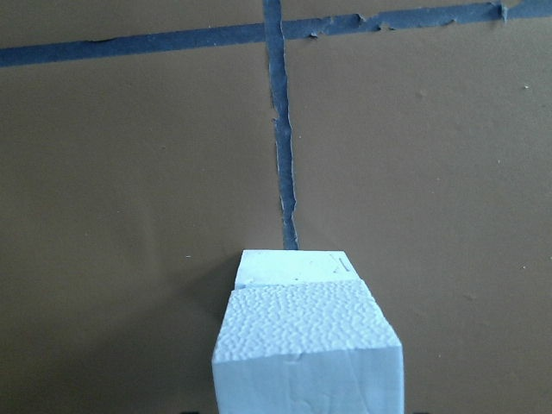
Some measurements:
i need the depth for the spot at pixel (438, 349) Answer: 253 millimetres
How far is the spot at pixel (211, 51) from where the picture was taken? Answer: 222 millimetres
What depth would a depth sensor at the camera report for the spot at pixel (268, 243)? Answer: 241 millimetres
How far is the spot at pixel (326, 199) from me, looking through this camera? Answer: 237 millimetres
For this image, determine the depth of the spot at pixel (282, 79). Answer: 225 millimetres
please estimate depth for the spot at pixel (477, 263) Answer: 244 millimetres
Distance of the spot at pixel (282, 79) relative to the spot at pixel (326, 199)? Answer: 73 millimetres
